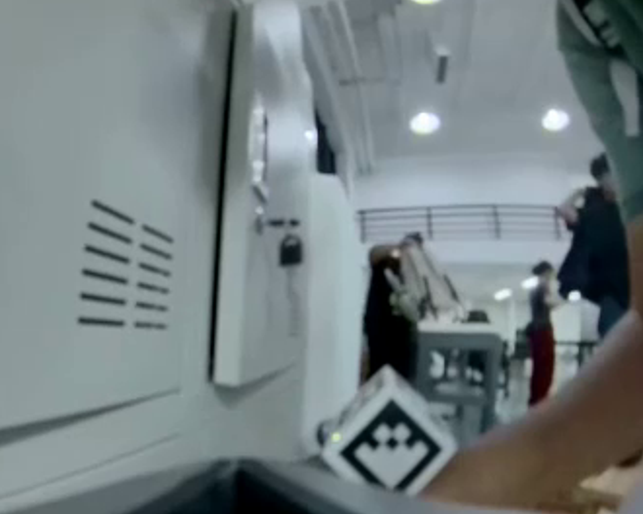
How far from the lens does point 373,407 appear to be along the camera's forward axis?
18.3cm

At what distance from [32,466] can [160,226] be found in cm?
14.3

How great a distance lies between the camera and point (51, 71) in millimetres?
86

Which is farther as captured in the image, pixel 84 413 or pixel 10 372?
pixel 84 413

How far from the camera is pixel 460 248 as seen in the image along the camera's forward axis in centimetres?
625.3

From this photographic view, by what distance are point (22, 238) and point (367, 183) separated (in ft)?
23.270

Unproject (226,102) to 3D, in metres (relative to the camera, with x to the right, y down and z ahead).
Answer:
(-0.081, -0.151, 0.262)

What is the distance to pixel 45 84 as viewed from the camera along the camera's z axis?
8.4 cm

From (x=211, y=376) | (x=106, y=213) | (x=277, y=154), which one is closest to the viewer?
(x=106, y=213)

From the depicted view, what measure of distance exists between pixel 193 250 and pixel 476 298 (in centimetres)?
676.1

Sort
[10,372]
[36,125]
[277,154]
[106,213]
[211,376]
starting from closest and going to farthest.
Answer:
[10,372] → [36,125] → [106,213] → [211,376] → [277,154]

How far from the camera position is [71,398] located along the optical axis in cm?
8.4

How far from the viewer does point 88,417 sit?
9.3 centimetres

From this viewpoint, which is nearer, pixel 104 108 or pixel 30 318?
pixel 30 318

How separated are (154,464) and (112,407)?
6.2 centimetres

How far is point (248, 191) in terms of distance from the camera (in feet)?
0.795

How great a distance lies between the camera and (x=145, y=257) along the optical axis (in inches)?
5.60

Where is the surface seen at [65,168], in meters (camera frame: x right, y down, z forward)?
(-0.104, -0.044, 0.095)

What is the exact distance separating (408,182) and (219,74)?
6.954 meters

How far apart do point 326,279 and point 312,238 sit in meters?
0.076

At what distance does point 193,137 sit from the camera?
20.0 cm

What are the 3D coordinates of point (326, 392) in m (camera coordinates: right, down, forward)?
(0.016, 0.222, 0.461)
